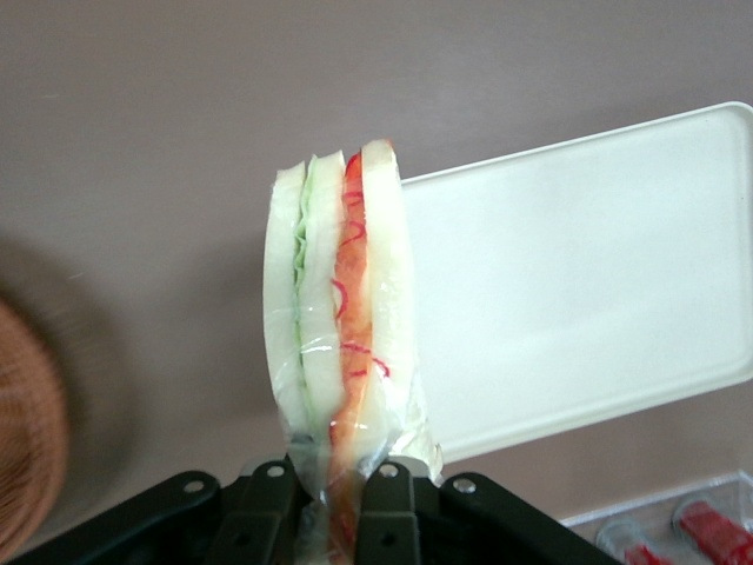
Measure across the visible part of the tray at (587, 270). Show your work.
True size ≈ 27.2 cm
Opposite edges: (562, 143), (626, 413)
Size in pixels = √((626 - 562)² + (413 - 143)²) = 277 px
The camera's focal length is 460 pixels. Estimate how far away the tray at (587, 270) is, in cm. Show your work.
Distance from the camera = focal length · true size / size in pixels = 460 · 27.2 / 277 = 45.2 cm
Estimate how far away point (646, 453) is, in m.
0.467
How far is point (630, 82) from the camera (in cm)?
39.0
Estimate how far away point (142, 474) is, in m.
0.420
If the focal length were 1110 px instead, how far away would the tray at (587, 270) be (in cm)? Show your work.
Distance from the camera = focal length · true size / size in pixels = 1110 · 27.2 / 277 = 109.0 cm
